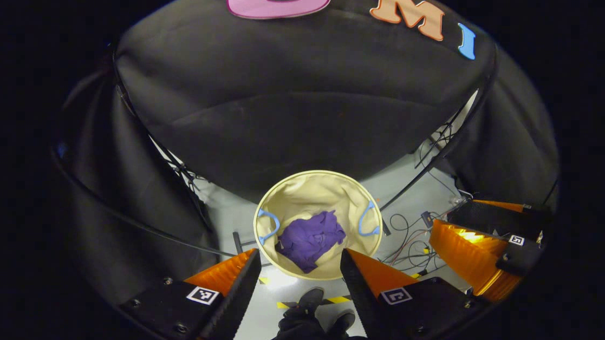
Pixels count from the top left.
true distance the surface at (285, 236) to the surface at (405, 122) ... 0.721 m.
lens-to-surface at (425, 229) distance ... 0.838 m.
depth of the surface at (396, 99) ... 0.493 m.
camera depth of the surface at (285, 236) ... 0.666 m.
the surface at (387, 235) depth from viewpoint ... 0.836 m.
